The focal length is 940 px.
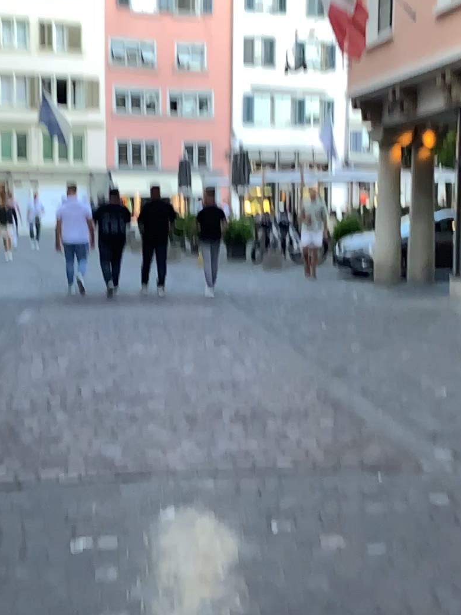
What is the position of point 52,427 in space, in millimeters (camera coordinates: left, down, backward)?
(887, 598, -4688)

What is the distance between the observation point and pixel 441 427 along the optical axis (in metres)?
4.74

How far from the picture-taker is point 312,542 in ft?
11.4

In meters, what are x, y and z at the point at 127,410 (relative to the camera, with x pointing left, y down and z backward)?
(0.54, 0.54, -4.97)

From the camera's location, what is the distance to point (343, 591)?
3184mm

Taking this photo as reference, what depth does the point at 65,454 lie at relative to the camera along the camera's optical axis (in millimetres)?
4338

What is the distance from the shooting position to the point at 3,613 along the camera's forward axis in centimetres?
292

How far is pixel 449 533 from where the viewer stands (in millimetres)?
3554

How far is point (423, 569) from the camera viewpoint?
333cm

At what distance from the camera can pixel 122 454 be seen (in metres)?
4.32

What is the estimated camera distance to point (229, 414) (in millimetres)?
4909
